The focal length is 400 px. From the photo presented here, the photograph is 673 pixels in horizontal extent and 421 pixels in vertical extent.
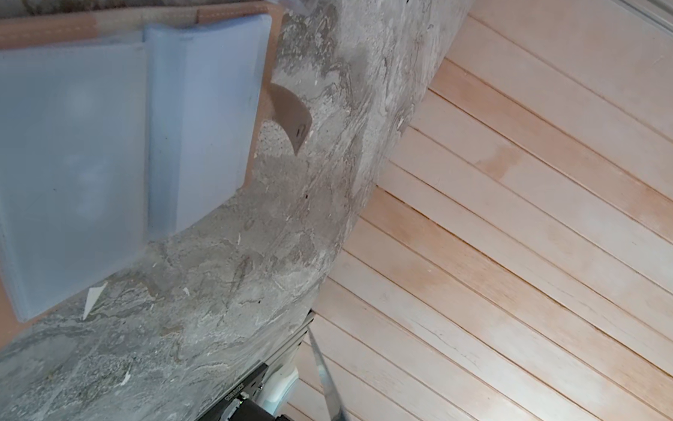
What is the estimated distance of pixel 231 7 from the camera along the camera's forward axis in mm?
192

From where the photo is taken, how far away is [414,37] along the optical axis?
0.458 m

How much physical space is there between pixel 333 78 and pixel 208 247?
150 mm

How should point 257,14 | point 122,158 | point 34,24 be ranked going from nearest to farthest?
1. point 34,24
2. point 122,158
3. point 257,14

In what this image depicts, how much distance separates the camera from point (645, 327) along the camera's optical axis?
65.8 cm

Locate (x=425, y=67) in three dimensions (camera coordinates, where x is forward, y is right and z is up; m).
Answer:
(0.577, 0.125, 0.180)

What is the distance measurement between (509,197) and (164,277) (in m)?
0.623

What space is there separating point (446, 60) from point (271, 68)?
565 millimetres

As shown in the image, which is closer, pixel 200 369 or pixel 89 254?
pixel 89 254

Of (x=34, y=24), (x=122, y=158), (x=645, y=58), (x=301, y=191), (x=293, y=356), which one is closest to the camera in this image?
(x=34, y=24)

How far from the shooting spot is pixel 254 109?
0.765ft

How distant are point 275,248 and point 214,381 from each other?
0.547 feet

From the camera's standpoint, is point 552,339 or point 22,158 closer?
point 22,158

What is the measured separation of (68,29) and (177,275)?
0.159 meters

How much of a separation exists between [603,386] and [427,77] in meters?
0.621

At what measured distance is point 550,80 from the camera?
68.0 centimetres

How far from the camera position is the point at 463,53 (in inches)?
28.23

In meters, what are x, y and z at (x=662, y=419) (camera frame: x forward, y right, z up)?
(0.657, 0.619, -0.367)

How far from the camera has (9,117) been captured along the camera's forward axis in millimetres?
128

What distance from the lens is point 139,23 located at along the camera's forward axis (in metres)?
0.158

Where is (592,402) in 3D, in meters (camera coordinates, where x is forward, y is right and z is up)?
(0.692, 0.496, -0.346)

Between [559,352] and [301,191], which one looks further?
[559,352]

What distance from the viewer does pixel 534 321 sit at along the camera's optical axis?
0.713m
